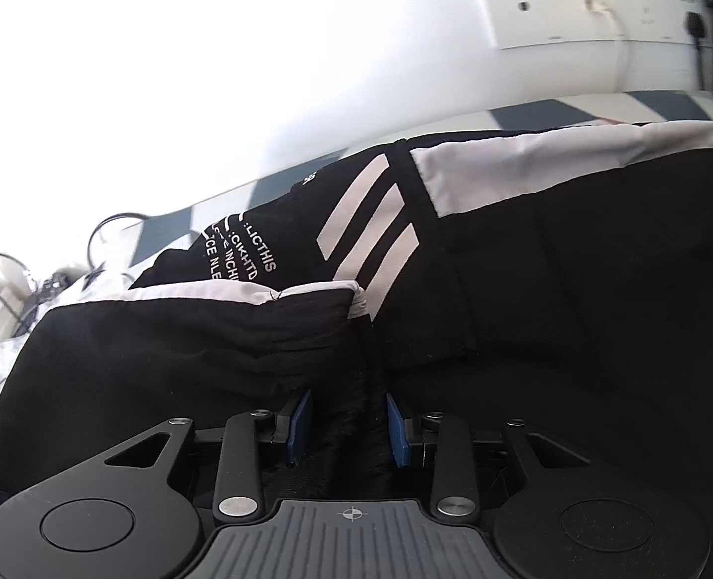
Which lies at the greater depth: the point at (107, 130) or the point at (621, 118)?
The more distant is the point at (107, 130).
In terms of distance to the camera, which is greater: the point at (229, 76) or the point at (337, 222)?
That would be the point at (229, 76).
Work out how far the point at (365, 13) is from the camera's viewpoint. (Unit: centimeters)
The camera is 28.1 centimeters from the point at (365, 13).
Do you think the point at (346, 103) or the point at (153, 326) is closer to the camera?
The point at (153, 326).
